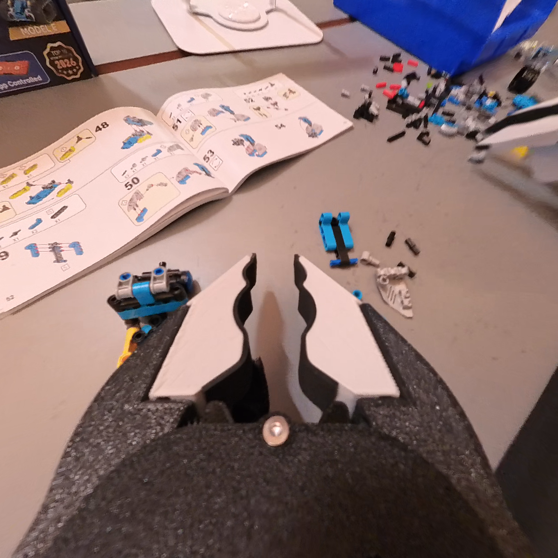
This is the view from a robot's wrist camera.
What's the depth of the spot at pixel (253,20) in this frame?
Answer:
34.4cm
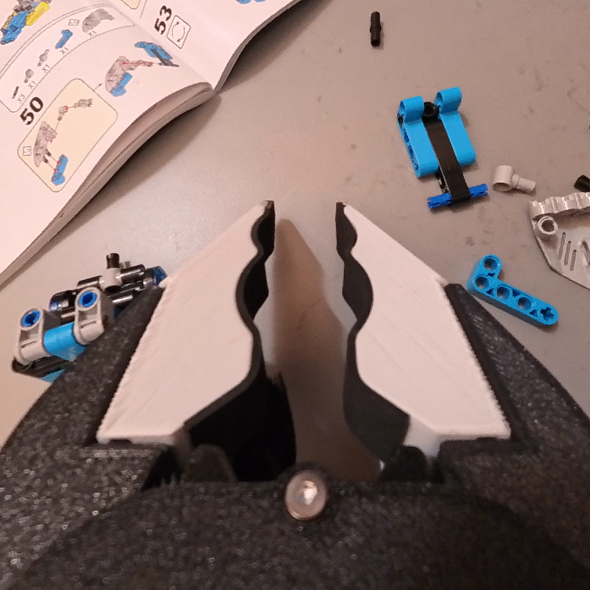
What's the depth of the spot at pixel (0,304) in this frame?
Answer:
16.6cm
